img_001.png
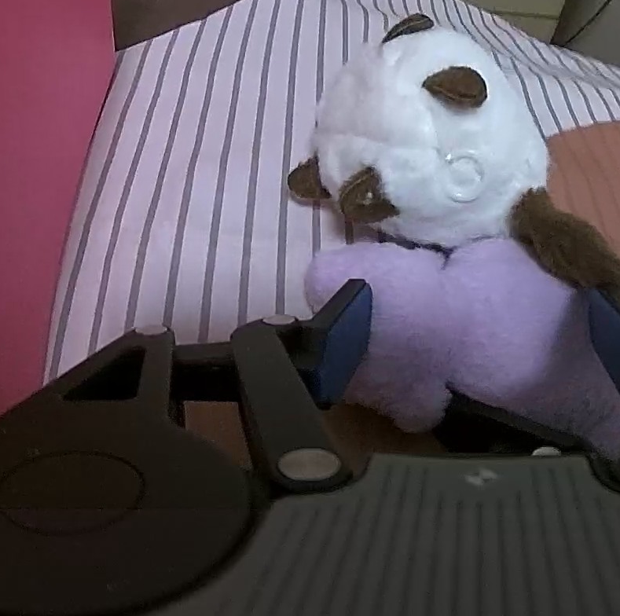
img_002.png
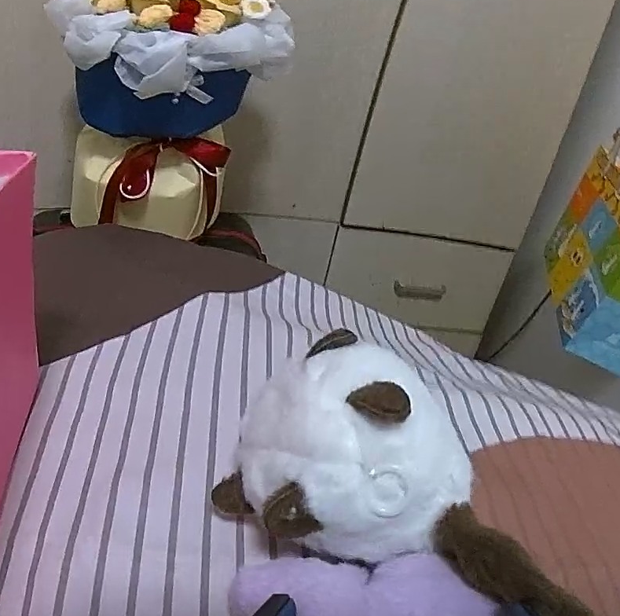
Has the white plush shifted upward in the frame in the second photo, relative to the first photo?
no
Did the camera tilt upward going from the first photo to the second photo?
yes
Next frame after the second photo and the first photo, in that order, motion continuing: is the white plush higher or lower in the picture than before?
higher
